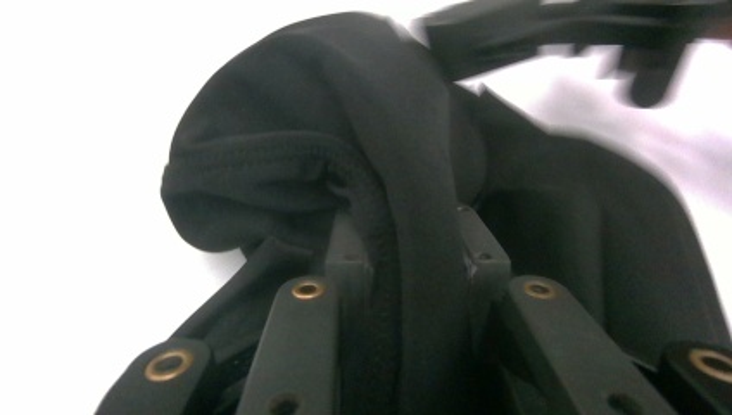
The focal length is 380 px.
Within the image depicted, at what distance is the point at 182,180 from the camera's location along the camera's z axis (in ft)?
0.333

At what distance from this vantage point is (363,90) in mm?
86

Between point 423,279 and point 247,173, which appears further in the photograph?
point 247,173

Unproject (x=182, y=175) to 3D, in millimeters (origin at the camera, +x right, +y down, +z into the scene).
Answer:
(-50, -9, 101)

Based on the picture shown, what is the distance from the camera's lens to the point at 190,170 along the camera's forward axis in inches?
3.96

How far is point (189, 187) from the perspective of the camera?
10.1cm

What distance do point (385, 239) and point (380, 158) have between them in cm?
1.8

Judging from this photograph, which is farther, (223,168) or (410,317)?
(223,168)

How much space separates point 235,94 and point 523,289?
0.277 ft

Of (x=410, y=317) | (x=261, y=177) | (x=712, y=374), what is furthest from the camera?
(x=261, y=177)

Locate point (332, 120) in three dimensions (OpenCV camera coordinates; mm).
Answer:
(-8, -21, 90)

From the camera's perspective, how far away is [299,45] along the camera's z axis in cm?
9.2

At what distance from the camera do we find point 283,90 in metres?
0.095

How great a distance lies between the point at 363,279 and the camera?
7.3 cm

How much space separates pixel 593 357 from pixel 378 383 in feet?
0.128

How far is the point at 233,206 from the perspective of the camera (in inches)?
4.05

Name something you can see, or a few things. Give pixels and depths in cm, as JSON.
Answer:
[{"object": "cloth", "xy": [406, 146], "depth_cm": 8.2}]

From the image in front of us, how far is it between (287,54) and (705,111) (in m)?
0.306
